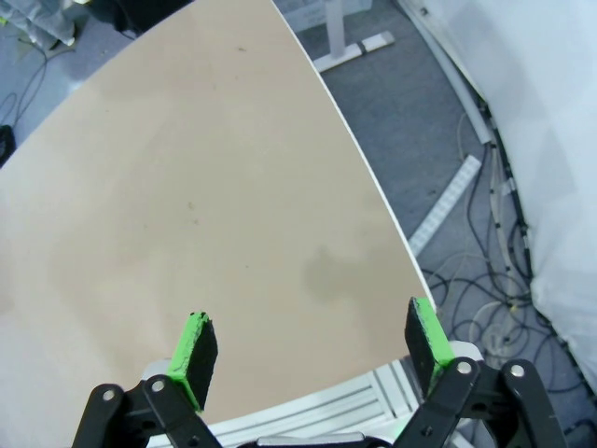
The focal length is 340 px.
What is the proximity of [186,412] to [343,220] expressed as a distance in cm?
34.1

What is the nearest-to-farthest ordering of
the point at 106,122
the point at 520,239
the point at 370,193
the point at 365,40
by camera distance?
the point at 370,193 → the point at 106,122 → the point at 520,239 → the point at 365,40

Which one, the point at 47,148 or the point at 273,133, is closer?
the point at 273,133

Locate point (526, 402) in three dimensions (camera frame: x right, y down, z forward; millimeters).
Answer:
(63, 47, 69)

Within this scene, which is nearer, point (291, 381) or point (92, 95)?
point (291, 381)

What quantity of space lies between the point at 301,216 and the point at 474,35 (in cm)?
98.4

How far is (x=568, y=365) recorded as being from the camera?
39.97 inches

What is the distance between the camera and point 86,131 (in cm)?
46.0

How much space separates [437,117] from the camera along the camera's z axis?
1.12 metres

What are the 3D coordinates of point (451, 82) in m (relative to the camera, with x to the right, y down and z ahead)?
(0.575, -0.558, 1.100)

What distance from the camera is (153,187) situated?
0.44m

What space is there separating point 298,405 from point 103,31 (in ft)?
6.80

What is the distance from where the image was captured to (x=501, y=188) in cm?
106.4

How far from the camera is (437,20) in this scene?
1036 mm

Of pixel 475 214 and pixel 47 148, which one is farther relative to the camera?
pixel 475 214

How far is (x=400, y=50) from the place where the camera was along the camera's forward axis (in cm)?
114.1

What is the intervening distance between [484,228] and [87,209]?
117.1 cm

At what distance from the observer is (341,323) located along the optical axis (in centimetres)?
40.5

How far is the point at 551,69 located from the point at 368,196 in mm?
739

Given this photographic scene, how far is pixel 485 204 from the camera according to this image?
107.8 cm

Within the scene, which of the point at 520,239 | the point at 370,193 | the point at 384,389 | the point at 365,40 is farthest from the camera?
the point at 365,40

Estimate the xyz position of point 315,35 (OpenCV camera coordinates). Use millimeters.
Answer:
(70, -827, 1272)

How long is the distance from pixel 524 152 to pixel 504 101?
0.18 meters
